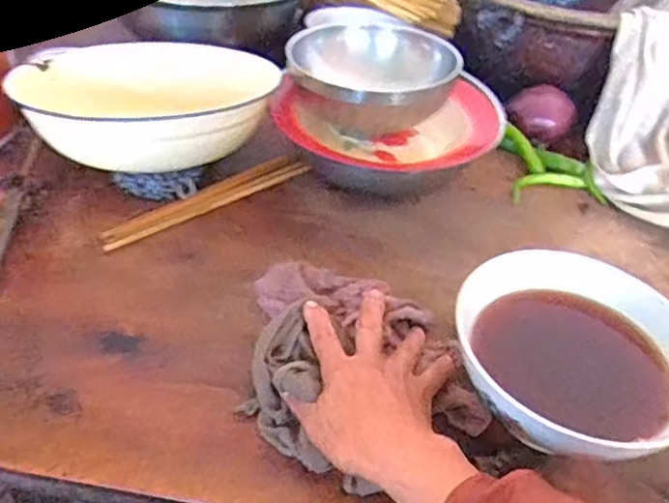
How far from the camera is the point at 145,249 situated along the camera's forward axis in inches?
22.64

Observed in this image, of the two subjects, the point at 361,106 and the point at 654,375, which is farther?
the point at 361,106

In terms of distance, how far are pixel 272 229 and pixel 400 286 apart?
5.35 inches

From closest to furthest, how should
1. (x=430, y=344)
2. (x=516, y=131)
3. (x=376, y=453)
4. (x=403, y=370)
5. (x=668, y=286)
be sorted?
(x=376, y=453), (x=403, y=370), (x=430, y=344), (x=668, y=286), (x=516, y=131)

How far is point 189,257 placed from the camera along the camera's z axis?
1.886 feet

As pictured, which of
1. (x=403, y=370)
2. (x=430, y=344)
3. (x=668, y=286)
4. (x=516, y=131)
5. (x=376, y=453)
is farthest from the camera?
(x=516, y=131)

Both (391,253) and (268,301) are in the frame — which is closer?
(268,301)

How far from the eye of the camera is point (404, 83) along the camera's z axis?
0.652 metres

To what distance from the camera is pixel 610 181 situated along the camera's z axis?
2.199 ft

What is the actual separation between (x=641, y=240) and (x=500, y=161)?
166 mm

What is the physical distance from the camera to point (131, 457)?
1.483ft

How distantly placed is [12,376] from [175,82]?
0.347 m

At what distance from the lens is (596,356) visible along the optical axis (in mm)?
509

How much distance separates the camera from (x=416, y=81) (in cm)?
64.9

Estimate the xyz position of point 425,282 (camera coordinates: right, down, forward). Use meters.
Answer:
(0.082, 0.028, 0.584)

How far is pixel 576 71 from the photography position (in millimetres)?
731

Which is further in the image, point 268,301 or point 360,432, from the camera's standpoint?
point 268,301

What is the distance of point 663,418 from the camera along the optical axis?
44.1cm

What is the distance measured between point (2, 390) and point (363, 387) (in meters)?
0.268

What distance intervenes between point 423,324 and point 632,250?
0.822 feet

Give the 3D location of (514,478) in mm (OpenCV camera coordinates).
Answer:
(101, 127, 364)

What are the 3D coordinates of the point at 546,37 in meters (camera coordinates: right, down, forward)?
(0.238, -0.240, 0.733)

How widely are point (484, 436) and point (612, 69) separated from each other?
45.3 centimetres
